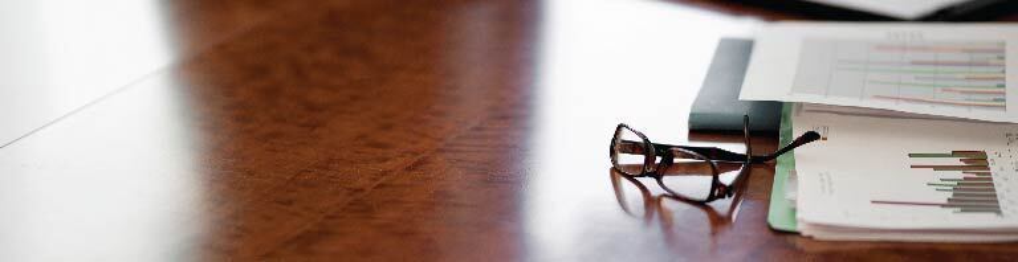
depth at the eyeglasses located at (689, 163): 4.7 ft
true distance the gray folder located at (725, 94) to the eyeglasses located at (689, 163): 0.4 ft
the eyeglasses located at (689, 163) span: 0.5 ft
